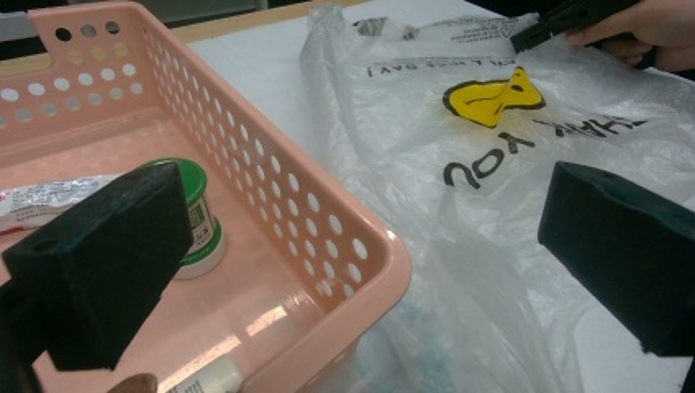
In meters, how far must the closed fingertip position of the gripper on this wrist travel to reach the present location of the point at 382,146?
0.189

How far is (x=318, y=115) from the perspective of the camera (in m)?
0.315

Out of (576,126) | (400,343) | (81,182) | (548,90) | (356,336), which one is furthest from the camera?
(548,90)

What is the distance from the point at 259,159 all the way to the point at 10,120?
206 millimetres

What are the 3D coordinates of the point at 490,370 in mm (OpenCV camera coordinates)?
(71, 86, 176)

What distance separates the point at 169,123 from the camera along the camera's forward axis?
0.290 metres

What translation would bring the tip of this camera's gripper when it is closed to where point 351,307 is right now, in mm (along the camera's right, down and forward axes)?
(-4, 37, -2)

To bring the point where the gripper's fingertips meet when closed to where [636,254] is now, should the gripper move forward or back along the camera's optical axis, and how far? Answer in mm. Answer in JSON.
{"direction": "back", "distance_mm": 45}

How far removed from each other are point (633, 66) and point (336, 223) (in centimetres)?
43.0

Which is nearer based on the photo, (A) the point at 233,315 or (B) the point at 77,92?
(A) the point at 233,315

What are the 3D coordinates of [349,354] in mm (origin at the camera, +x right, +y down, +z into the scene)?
(1, 77, 174)

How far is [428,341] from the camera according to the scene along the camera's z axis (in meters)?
0.184

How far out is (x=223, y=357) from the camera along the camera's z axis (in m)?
0.140

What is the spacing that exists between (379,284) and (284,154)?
74 millimetres

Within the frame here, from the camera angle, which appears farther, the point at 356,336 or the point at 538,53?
the point at 538,53

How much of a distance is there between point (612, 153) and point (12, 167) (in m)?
0.466

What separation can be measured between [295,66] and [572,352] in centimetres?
34.1

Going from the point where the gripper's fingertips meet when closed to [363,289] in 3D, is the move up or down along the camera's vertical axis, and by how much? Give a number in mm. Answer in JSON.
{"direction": "down", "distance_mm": 33}

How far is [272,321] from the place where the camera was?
0.601ft

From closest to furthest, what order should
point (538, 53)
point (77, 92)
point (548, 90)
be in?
point (77, 92) < point (548, 90) < point (538, 53)

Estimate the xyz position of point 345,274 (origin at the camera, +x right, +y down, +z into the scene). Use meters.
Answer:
(-0.001, 0.034, 0.155)

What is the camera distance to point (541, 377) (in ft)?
0.573

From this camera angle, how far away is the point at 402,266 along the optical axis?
117 mm

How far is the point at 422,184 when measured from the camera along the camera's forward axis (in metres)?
0.265

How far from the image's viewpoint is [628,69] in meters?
0.387

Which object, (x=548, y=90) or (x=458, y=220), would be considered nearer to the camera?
(x=458, y=220)

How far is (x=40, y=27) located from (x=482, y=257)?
0.324 metres
